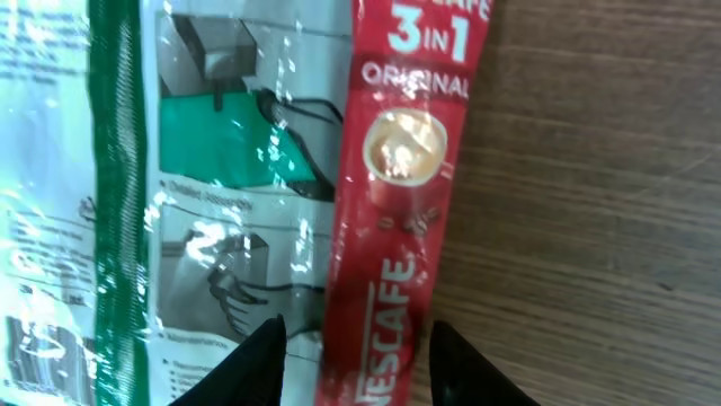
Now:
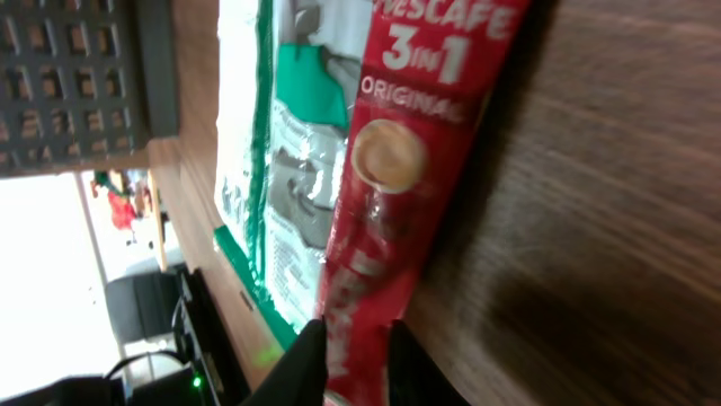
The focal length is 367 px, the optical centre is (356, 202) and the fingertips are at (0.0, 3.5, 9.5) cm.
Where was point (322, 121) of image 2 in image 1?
[270, 180]
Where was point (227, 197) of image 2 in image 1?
[25, 353]
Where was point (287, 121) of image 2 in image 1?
[201, 193]
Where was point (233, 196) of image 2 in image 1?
[46, 345]
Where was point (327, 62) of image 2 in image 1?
[274, 108]
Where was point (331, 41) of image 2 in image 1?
[277, 81]
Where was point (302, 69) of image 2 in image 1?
[226, 122]
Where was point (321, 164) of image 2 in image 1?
[276, 232]
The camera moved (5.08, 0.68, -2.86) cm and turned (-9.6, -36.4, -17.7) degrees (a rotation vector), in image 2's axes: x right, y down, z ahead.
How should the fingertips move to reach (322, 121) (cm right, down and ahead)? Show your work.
In image 1: (270, 180)
Lens distortion: small
With the camera's turn undone = (270, 180) rotated by (9.6, 36.4, 17.7) degrees = (534, 124)
Shift in x = 534 - 322 = 212 px
Pixels from centre = 534 - 356 = 178 px
Depth = (focal length · move right - pixels from centre · move ahead) / shift = (367 · 5.08 - 178 · (-2.86)) / 212 = (1864.36 - (-509.08)) / 212 = 2373.44 / 212 = 11.2 cm
Right of the camera = (x - centre x) · depth / focal length = (322 - 356) · 11.2 / 367 = -1.0 cm
Down from the camera = (y - centre y) · depth / focal length = (121 - 202) · 11.2 / 367 = -2.5 cm
From the fingertips = (right, down, depth) - fingertips = (-1.0, -2.5, 11.2) - (0.0, 3.5, 9.5) = (-1.0, -6.0, 1.7) cm
Would closing now pinch that exact spot? no
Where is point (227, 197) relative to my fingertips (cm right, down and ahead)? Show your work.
In image 1: (25, 353)
Lens distortion: small
With the camera's turn undone = (25, 353) rotated by (9.6, 36.4, 17.7) degrees = (310, 209)
Shift in x = 310 - 227 = 83 px
Pixels from centre = 310 - 356 = -46 px
Depth = (focal length · move right - pixels from centre · move ahead) / shift = (367 · 5.08 - (-46) · (-2.86)) / 83 = (1864.36 - 131.56) / 83 = 1732.8 / 83 = 20.9 cm
Right of the camera = (x - centre x) · depth / focal length = (227 - 356) · 20.9 / 367 = -7.3 cm
Down from the camera = (y - centre y) · depth / focal length = (197 - 202) · 20.9 / 367 = -0.3 cm
From the fingertips = (right, down, depth) - fingertips = (-7.3, -0.3, 20.9) - (0.0, 3.5, 9.5) = (-7.3, -3.8, 11.4) cm
Would closing now pinch that exact spot? no
